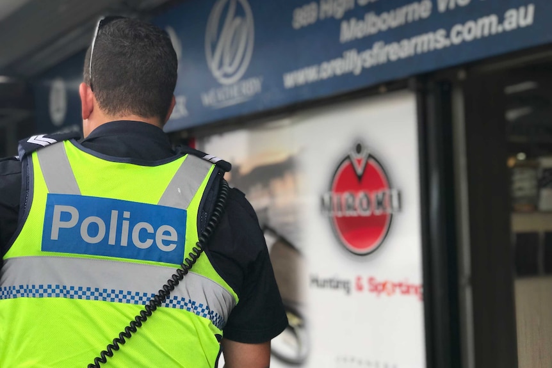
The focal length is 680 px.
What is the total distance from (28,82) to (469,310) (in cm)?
642

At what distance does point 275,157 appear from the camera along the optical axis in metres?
4.88

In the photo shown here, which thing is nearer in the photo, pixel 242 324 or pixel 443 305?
pixel 242 324

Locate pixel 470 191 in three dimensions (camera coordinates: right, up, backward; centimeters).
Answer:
(105, -4, -366)

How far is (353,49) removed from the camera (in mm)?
3986

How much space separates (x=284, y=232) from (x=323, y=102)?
3.20 feet

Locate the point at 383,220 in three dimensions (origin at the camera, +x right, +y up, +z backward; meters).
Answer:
(0.63, -0.21, -3.99)

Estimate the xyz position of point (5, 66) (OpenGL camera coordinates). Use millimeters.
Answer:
(-3252, 1416, -8195)

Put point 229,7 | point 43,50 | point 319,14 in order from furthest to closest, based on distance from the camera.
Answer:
point 43,50 > point 229,7 > point 319,14

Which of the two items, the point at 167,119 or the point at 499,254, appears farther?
the point at 499,254

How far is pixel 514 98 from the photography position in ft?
12.2

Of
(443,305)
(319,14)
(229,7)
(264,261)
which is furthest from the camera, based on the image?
(229,7)

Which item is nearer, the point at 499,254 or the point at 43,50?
the point at 499,254

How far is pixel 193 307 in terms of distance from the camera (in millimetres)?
1619

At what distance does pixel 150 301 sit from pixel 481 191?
2557 millimetres

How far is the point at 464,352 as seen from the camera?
3676mm

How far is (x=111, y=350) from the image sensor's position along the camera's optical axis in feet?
5.01

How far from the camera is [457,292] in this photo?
3.66 m

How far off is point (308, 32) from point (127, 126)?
2861mm

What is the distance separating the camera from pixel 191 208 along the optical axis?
65.1 inches

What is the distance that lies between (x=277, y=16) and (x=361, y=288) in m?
1.93

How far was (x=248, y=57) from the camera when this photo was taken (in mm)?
4957

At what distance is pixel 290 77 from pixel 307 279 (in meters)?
1.35
